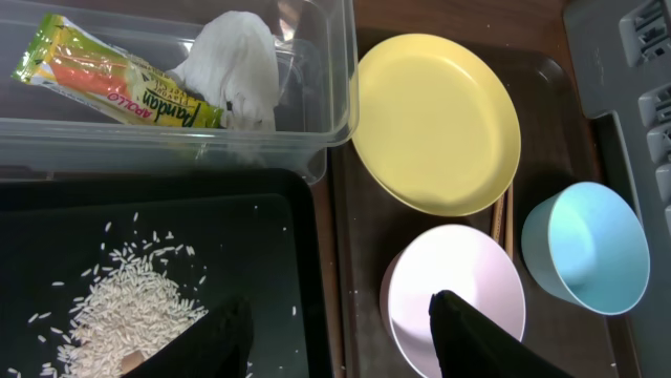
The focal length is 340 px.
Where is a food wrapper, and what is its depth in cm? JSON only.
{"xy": [82, 67], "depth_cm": 23.7}
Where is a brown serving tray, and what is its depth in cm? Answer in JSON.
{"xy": [579, 340], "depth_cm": 33.3}
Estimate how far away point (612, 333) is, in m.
0.34
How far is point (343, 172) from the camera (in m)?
0.30
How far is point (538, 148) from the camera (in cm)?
37.5
